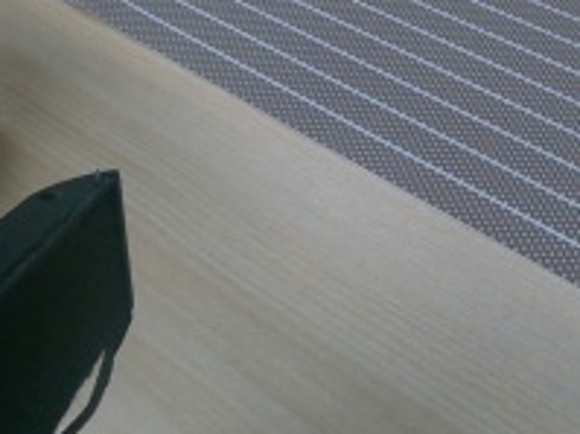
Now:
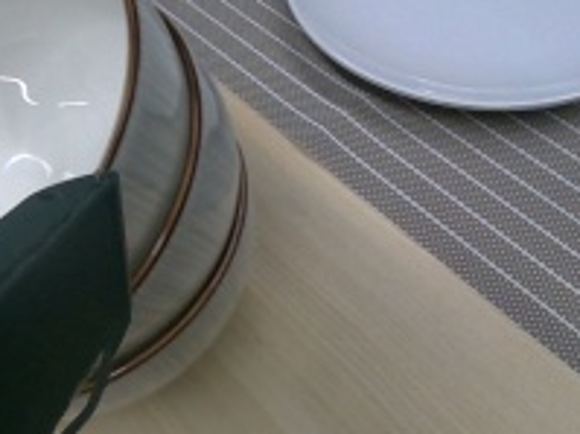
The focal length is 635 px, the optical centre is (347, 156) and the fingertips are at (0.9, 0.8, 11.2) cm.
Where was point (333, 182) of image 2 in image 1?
[117, 36]
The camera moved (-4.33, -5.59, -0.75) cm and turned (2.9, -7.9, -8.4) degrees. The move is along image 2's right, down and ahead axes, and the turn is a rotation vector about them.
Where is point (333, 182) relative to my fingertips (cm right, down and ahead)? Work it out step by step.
Match in image 1: (117, 36)
Lens distortion: small
Without the rotation = (117, 36) rotated by (-2.9, 7.9, 8.4) degrees = (230, 48)
Parallax in y = 48 - 182 = -134 px
Pixels from centre = 48 - 156 = -108 px
Depth = (focal length * move down - pixels from centre * move ahead) / parallax = (635 * (-5.59) - (-108) * (-0.75)) / (-134) = (-3549.65 - 81) / (-134) = -3630.65 / (-134) = 27.1 cm
Right of the camera = (x - centre x) * depth / focal length = (333 - 347) * 27.1 / 635 = -0.6 cm
Down from the camera = (y - centre y) * depth / focal length = (182 - 156) * 27.1 / 635 = 1.1 cm
Offset = (right, down, depth) - fingertips = (-0.6, 1.1, 27.1) - (0.9, 0.8, 11.2) = (-1.5, 0.3, 15.9) cm
Between the fingers? no
